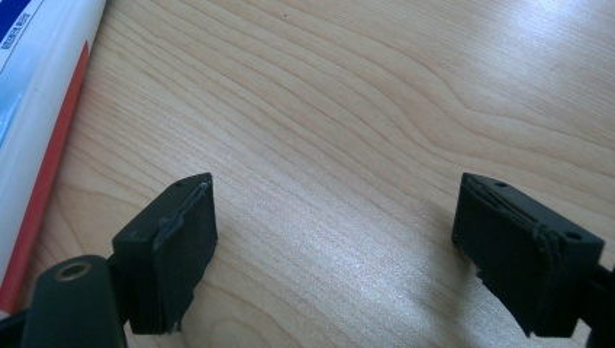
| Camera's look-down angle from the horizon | 62 deg |
